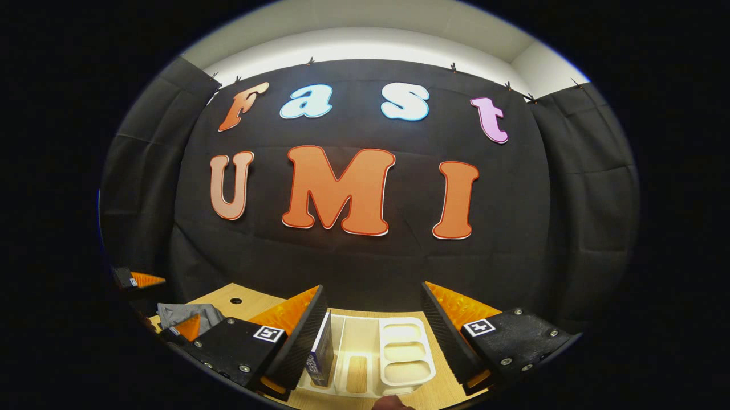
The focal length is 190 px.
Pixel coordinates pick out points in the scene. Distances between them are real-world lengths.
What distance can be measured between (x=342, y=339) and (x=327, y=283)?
0.941ft

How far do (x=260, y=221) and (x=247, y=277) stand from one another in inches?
12.51

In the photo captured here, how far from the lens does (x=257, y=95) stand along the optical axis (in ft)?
1.934

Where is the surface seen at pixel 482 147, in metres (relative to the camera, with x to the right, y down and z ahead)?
(0.458, -0.279, 0.575)

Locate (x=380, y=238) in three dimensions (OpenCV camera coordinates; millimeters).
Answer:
(45, 108, 594)

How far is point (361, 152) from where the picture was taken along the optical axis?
57.2 centimetres

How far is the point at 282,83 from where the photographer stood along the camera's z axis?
1.951 feet

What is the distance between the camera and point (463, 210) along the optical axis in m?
0.578

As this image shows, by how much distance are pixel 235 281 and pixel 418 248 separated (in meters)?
0.821

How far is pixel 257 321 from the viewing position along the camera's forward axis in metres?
0.074

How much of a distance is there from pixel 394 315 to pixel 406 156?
2.231ft

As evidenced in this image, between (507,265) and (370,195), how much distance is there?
69.2 centimetres

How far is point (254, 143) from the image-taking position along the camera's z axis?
1.935ft

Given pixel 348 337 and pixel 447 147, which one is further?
pixel 447 147

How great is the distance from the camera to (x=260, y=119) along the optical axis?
0.591 meters

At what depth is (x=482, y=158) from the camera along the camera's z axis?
0.575 metres

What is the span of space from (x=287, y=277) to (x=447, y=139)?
85.6cm

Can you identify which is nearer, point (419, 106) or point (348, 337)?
point (348, 337)

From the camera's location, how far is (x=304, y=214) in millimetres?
589

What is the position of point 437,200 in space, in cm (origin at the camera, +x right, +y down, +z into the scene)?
(23.9, -3.4, 58.0)

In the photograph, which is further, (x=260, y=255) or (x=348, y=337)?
(x=260, y=255)
